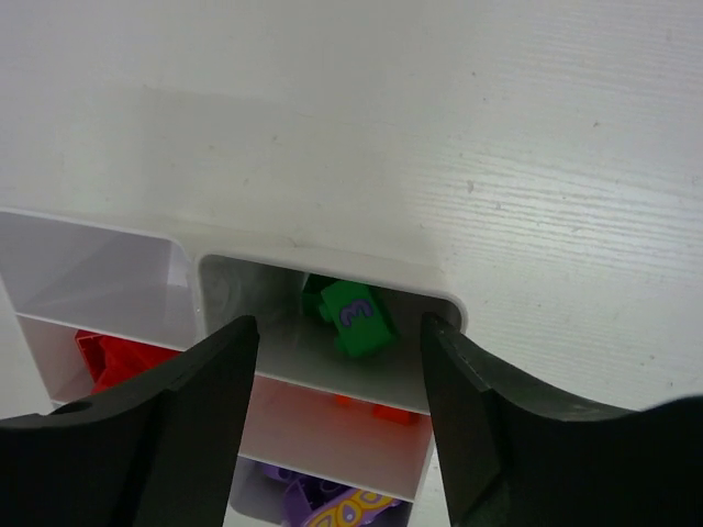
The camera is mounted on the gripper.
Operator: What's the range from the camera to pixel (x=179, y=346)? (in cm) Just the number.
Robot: 17.9
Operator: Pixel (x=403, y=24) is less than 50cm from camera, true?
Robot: yes
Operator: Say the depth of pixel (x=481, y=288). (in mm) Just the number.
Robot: 264
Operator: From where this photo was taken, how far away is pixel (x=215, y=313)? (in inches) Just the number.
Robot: 6.7
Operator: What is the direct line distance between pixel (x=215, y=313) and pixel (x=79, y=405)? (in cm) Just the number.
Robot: 9.6
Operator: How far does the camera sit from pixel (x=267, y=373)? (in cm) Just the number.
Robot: 17.2
